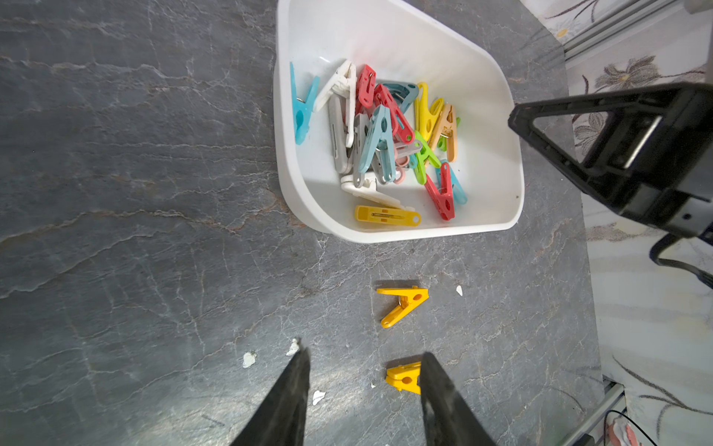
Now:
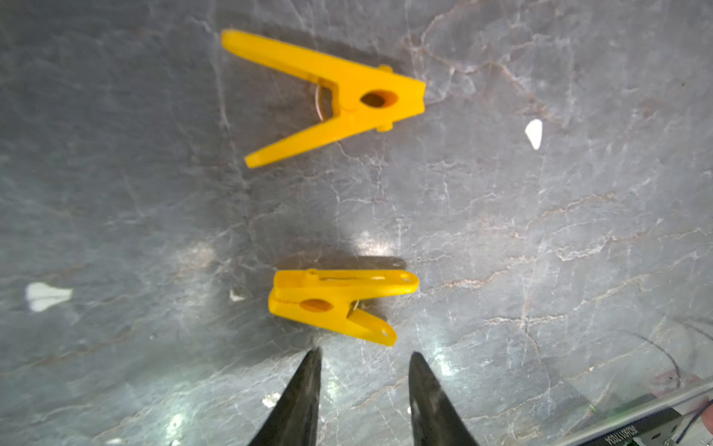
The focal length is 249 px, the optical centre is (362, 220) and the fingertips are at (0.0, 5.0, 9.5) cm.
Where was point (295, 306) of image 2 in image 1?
[400, 381]
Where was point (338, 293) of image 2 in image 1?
[413, 372]
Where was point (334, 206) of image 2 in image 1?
[402, 336]
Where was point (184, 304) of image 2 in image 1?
[357, 393]
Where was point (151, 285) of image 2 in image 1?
[348, 385]
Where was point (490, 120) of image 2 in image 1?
[444, 290]
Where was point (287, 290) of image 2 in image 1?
[397, 374]
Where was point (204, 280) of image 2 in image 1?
[364, 379]
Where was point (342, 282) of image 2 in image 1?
[412, 367]
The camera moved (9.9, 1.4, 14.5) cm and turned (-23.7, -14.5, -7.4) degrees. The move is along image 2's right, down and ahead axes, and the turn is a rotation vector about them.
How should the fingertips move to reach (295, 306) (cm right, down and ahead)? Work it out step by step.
In image 1: (400, 381)
Lens distortion: small
With the camera's turn undone = (400, 381) rotated by (23.7, 14.5, 7.4) degrees = (444, 272)
Disparity in x = 444 - 295 = 149 px
Pixels from centre = 444 - 362 = 82 px
Depth = (focal length × move right - pixels from centre × move ahead) / disparity = (249 × 9.9 - 82 × 14.5) / 149 = (2465.1 - 1189) / 149 = 1276.1 / 149 = 8.6 cm
Right of the camera ≈ -2.3 cm
Down from the camera ≈ 2.8 cm
Offset = (right, down, depth) - fingertips = (-2.3, 2.8, 8.6) - (0.0, 5.0, 9.5) = (-2.3, -2.2, -0.9) cm
Between the fingers? no
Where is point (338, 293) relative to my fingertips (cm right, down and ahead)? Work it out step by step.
In image 1: (413, 372)
Lens distortion: small
With the camera's turn undone = (413, 372) rotated by (23.7, 14.5, 7.4) degrees = (458, 268)
Disparity in x = 458 - 338 = 120 px
Pixels from centre = 458 - 362 = 96 px
Depth = (focal length × move right - pixels from centre × move ahead) / disparity = (249 × 9.9 - 96 × 14.5) / 120 = (2465.1 - 1392) / 120 = 1073.1 / 120 = 8.9 cm
Right of the camera = (x - centre x) × depth / focal length = (338 - 362) × 8.9 / 249 = -0.9 cm
Down from the camera = (y - centre y) × depth / focal length = (293 - 220) × 8.9 / 249 = 2.6 cm
Offset = (right, down, depth) - fingertips = (-0.9, 2.6, 8.9) - (0.0, 5.0, 9.5) = (-0.9, -2.4, -0.6) cm
Between the fingers? no
